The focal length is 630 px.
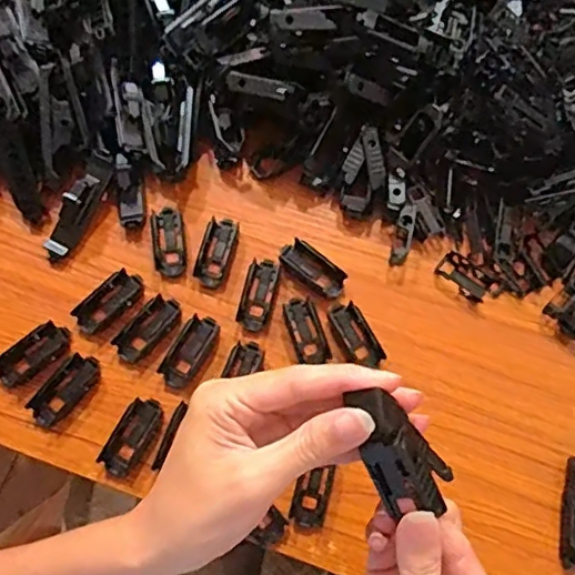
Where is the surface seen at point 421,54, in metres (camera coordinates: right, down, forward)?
(0.091, -0.157, 0.425)

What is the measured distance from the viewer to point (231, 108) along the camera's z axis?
45.8 cm

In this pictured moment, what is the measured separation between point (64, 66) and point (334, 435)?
0.34 meters

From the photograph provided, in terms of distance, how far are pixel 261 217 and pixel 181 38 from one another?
13.9 centimetres

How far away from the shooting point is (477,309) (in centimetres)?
43.1

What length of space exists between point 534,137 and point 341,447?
28.6 centimetres

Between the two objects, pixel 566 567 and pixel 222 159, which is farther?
pixel 222 159

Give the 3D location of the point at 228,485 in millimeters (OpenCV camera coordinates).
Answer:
(-23, 77, 241)

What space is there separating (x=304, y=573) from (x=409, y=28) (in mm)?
407

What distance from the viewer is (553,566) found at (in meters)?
0.37

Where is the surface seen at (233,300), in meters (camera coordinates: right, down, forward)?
(-0.036, 0.009, 0.430)

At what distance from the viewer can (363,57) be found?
426 millimetres

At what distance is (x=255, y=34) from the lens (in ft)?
1.49

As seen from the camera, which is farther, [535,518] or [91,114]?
[91,114]

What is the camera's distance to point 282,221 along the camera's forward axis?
45.2 cm

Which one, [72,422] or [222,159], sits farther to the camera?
[222,159]

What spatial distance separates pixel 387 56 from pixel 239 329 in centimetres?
21.0

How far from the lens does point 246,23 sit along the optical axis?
1.502 ft

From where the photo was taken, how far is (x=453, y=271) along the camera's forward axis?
438 millimetres

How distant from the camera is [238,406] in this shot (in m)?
0.26

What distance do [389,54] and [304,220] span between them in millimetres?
125
